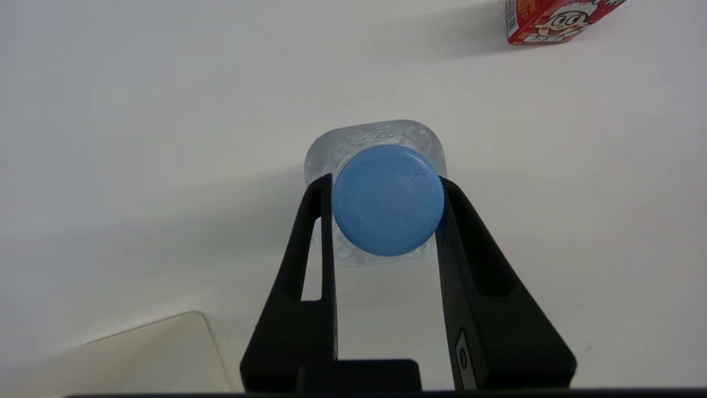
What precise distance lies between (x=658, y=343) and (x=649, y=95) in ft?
0.630

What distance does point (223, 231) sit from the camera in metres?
0.275

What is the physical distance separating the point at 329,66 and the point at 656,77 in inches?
9.79

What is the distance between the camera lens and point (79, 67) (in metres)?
0.270

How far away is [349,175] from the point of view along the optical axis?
0.094m

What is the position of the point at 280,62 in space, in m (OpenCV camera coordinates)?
(-0.059, -0.107, 0.269)

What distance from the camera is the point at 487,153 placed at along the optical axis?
0.891ft

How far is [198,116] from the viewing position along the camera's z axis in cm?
27.1

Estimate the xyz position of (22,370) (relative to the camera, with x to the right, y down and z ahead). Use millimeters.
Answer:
(-265, 131, 280)

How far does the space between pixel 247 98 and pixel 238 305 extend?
0.160 meters

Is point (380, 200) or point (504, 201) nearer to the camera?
point (380, 200)

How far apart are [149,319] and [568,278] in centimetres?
32.9

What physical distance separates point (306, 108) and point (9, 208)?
9.59 inches

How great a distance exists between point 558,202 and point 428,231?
0.225m

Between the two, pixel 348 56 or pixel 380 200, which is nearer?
pixel 380 200

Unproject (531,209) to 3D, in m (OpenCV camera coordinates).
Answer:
(0.133, 0.004, 0.273)

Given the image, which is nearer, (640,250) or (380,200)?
(380,200)

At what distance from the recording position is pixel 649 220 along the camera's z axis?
0.272m

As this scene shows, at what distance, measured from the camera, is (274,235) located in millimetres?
275

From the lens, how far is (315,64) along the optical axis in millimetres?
269

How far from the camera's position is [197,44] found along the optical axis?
0.269 metres
